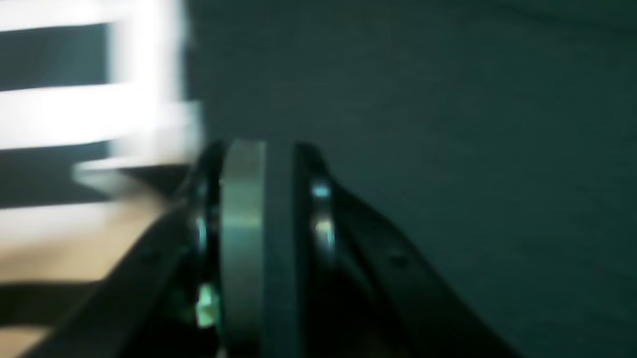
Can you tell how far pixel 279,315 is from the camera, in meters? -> 0.175 m
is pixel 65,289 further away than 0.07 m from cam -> yes
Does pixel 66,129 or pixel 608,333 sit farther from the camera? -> pixel 608,333
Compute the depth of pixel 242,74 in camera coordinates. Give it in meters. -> 0.171 m
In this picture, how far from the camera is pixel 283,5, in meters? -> 0.173 m
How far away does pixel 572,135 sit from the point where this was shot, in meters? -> 0.198 m
